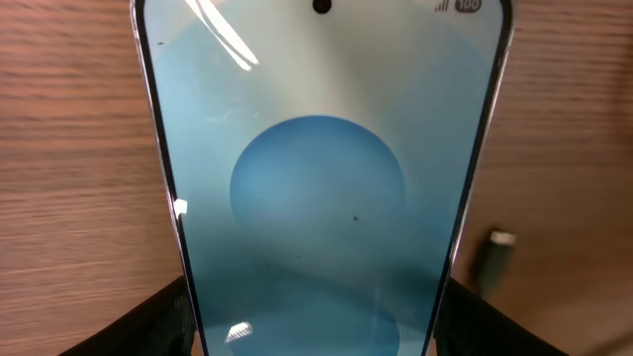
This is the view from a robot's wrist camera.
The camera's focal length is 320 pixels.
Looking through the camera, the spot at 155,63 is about 6.4 cm away.
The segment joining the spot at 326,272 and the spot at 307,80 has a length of 4.9 cm.
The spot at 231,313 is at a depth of 9.1 cm.
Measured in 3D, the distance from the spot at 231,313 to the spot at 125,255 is 5.7 cm.
